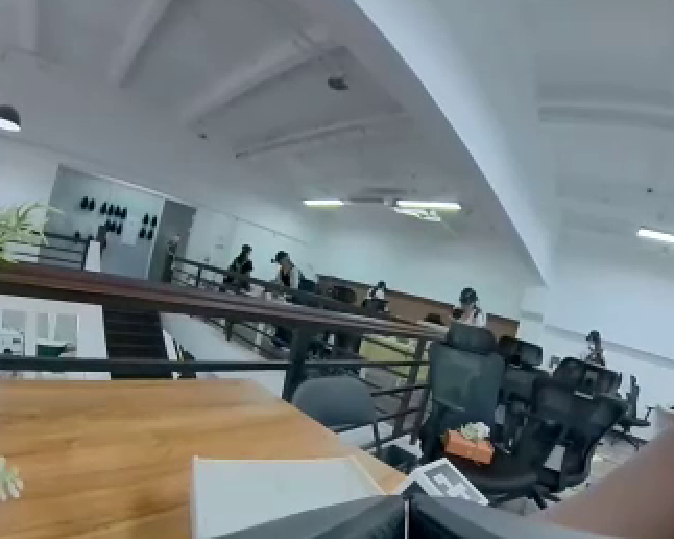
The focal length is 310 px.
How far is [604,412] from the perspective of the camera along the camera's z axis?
1356mm

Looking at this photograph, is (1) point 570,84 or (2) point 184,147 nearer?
(1) point 570,84

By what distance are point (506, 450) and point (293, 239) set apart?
6370 millimetres

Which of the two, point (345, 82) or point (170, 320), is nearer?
point (345, 82)

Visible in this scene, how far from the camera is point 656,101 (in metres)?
2.275

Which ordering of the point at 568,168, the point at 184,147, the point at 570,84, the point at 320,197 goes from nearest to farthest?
1. the point at 570,84
2. the point at 568,168
3. the point at 184,147
4. the point at 320,197

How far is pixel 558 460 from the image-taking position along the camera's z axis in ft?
4.932

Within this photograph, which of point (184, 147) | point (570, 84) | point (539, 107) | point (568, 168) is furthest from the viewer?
point (184, 147)

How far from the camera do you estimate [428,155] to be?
17.307 feet

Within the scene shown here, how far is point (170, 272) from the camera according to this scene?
252.70 inches

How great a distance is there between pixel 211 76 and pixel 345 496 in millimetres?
5917

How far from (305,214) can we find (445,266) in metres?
3.454

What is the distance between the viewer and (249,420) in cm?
76.2

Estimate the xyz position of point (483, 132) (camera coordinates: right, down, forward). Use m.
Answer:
(1.148, -1.189, 2.433)

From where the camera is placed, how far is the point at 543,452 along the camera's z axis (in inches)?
61.13

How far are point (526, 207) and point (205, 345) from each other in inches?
190.90

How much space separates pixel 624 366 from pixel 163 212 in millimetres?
9513

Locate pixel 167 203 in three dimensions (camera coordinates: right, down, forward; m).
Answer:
(-3.372, -1.386, 6.332)

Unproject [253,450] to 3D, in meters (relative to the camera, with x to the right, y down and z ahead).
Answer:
(-0.201, 0.387, 0.630)

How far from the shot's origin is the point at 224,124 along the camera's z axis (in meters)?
6.269

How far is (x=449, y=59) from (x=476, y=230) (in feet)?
15.965

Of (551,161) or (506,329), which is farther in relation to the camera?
(506,329)

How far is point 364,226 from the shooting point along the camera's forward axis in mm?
7192
